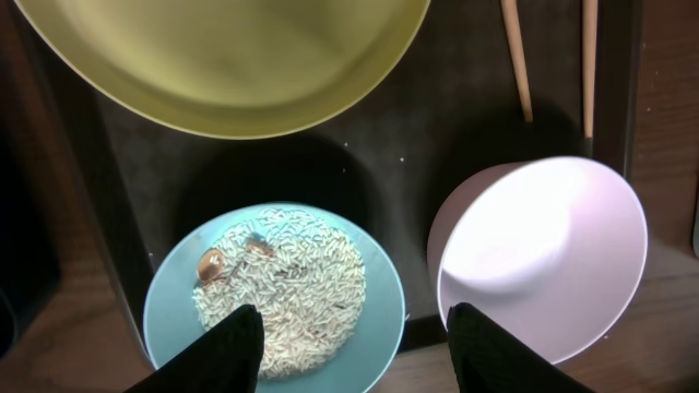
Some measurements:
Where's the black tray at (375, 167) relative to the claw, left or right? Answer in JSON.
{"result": "right"}
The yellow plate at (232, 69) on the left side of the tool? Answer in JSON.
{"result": true}
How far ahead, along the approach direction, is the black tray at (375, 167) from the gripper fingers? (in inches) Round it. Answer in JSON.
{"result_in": 5}
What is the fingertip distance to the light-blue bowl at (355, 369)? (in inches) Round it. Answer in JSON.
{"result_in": 4}
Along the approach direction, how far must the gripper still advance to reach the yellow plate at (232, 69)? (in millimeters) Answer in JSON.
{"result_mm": 113}
